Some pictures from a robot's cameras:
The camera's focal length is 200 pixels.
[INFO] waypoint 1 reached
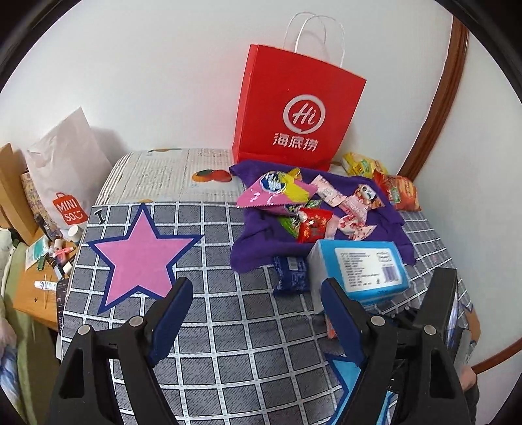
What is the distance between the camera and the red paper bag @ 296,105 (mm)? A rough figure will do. 314 millimetres
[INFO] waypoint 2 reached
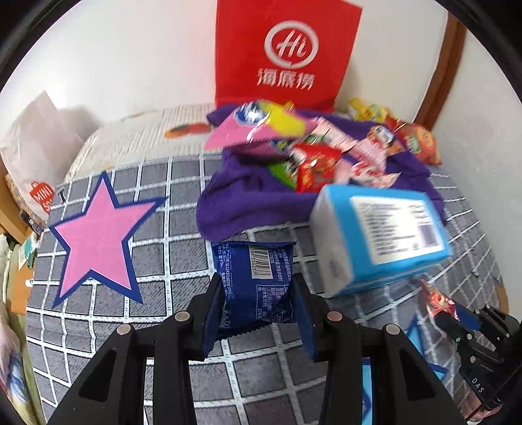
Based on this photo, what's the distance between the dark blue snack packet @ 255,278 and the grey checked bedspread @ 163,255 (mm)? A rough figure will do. 112 millimetres
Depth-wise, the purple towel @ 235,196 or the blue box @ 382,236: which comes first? the blue box
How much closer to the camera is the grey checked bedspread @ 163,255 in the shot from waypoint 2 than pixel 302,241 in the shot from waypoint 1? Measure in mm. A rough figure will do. 116 millimetres
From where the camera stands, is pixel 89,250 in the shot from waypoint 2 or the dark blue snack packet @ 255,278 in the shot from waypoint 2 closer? the dark blue snack packet @ 255,278 in the shot from waypoint 2
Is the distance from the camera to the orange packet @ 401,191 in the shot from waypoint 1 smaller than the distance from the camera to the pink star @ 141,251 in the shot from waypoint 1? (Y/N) N
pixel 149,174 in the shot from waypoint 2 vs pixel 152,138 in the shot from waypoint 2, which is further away pixel 152,138 in the shot from waypoint 2
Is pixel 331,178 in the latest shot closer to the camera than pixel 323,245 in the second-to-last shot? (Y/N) Y
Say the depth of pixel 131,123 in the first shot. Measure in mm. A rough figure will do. 366 millimetres
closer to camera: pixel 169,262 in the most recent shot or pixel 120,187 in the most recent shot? pixel 169,262 in the most recent shot
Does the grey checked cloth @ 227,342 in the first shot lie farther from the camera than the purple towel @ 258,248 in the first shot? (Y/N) N
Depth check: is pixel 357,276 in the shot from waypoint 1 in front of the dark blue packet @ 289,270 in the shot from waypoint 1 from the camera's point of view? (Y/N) Y
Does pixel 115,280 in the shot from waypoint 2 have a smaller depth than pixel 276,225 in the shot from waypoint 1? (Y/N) Y
